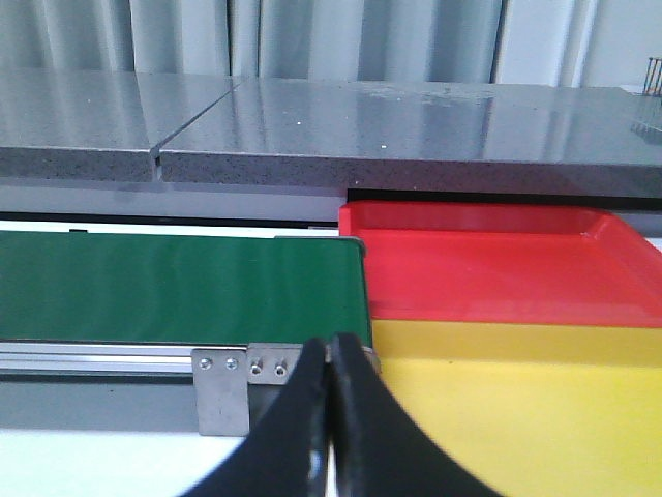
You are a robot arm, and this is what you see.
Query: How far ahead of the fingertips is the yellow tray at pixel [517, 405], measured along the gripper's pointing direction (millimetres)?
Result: 199
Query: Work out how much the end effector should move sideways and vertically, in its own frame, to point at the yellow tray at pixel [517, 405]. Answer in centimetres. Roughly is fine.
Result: 13 right, then 17 down
